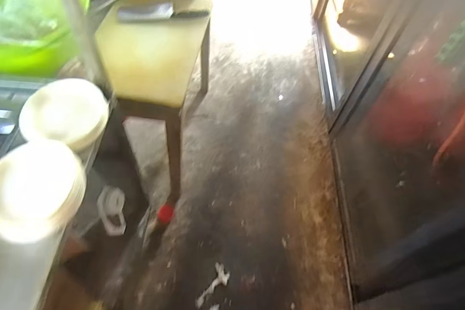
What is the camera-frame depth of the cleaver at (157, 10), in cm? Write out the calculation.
Edge pixels: (117, 16), (209, 10)
Real size across the line of sight ≈ 31.8 cm
Apparent size = √((209 - 117)² + (16 - 10)²) = 92 px
Focal length ≈ 310 px
Distance = focal length × real size / apparent size = 310 × 31.8 / 92 = 107.2 cm
